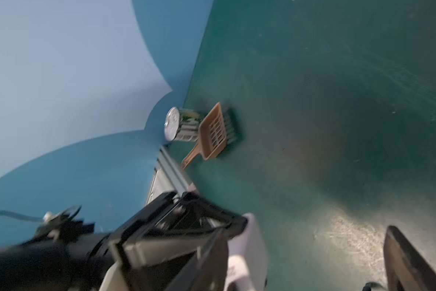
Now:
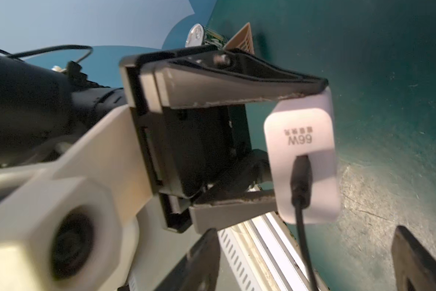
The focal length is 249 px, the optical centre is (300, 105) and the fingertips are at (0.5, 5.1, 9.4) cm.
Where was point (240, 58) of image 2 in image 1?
[193, 205]
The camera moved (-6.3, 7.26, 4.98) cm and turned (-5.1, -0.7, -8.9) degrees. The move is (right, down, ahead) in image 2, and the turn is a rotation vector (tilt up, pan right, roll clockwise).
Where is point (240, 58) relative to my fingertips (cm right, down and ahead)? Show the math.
In image 1: (193, 205)
Lens distortion: small, but non-square pixels can throw off triangulation
Depth ≈ 16.7 cm
Right of the camera ≈ -4.0 cm
Down from the camera ≈ -2.9 cm
Offset = (right, down, depth) - fingertips = (-4.0, -2.9, 16.7) - (0.5, 5.1, 9.4) = (-4.5, -8.0, 7.3) cm
Between the fingers? no
